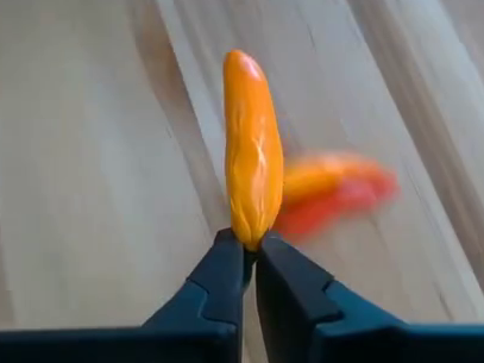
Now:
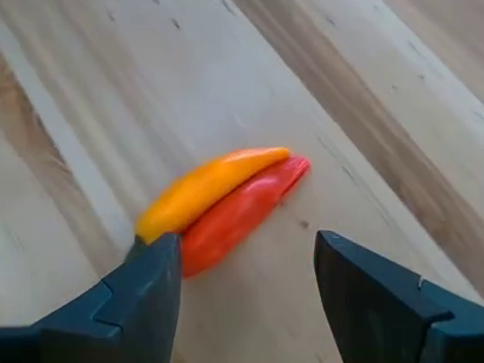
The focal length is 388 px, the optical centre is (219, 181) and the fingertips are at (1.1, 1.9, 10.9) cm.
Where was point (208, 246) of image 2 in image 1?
[306, 224]
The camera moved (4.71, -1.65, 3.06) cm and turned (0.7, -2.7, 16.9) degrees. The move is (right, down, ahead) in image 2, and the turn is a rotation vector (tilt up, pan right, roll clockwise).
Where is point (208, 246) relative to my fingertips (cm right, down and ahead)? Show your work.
Same point in image 1: (306, 224)
Lens distortion: small
Corrected for the turn = (306, 224) rotated by (-0.7, 2.7, -16.9) degrees = (335, 199)
Disparity in x = 335 - 208 = 127 px
Pixels from centre = 335 - 219 = 116 px
Depth = (focal length * move right - pixels from centre * move ahead) / disparity = (388 * 4.71 - 116 * 3.06) / 127 = (1827.48 - 354.96) / 127 = 1472.52 / 127 = 11.6 cm
Right of the camera = (x - centre x) * depth / focal length = (208 - 219) * 11.6 / 388 = -0.3 cm
Down from the camera = (y - centre y) * depth / focal length = (246 - 181) * 11.6 / 388 = 1.9 cm
From the fingertips = (right, down, depth) - fingertips = (-0.3, 1.9, 11.6) - (1.1, 1.9, 10.9) = (-1.4, 0.0, 0.7) cm
Would closing now pinch that exact spot? maybe
